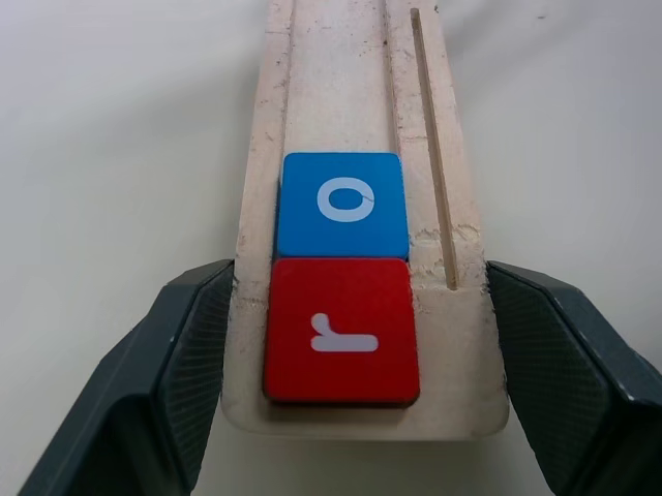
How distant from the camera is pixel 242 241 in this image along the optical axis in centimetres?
10.3

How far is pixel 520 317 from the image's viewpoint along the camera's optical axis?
0.267ft

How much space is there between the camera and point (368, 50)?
13.8cm

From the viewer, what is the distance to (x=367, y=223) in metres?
0.098

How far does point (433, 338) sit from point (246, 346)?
0.042 m

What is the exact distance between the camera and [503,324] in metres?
0.089

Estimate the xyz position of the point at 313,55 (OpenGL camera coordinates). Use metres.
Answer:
(-0.006, 0.067, -0.139)

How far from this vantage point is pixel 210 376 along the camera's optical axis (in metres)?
0.079

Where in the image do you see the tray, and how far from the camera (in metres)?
(445, 340), 0.090 metres

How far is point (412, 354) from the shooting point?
84 millimetres

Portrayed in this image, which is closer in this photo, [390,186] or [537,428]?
[537,428]

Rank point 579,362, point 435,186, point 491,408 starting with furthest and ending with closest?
point 435,186 → point 491,408 → point 579,362

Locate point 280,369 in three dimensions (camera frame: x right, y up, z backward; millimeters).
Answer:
(-10, -24, -82)

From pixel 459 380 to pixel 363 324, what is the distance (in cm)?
2.4

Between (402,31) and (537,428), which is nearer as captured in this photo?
(537,428)

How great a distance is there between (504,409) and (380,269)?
1.55 inches

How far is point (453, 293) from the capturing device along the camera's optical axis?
0.312 ft
